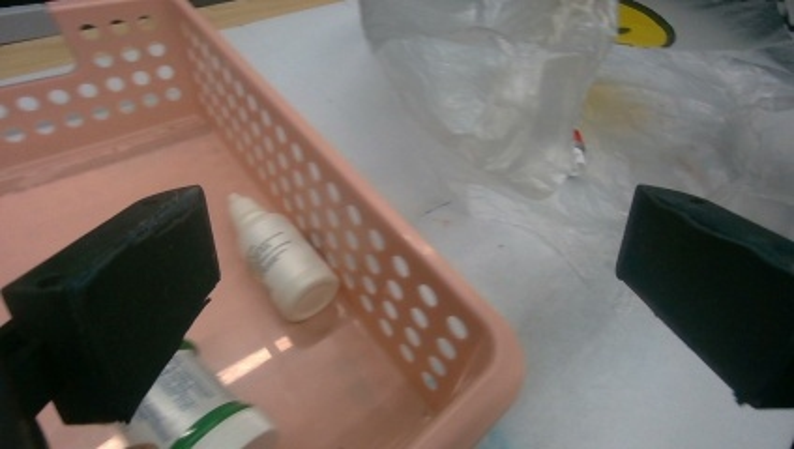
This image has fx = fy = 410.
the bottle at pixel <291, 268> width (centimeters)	2.7
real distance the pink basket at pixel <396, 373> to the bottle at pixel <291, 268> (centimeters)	6.9
